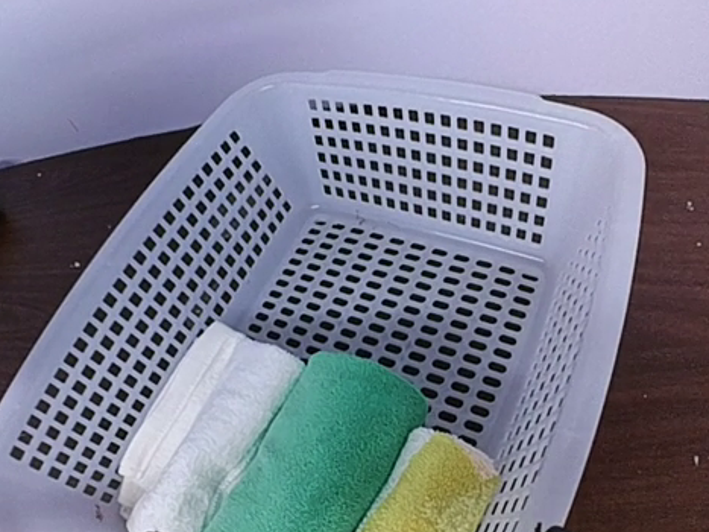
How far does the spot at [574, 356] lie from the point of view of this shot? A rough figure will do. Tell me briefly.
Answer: It's 7 inches away.
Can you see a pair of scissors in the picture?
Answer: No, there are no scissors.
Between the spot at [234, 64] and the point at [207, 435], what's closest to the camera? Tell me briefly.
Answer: The point at [207, 435].
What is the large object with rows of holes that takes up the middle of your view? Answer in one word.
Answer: Basket
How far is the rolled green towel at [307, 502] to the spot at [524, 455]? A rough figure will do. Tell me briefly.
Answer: My estimate is 4 inches.
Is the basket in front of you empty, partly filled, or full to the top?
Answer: The basket is partly filled, with its far end empty.
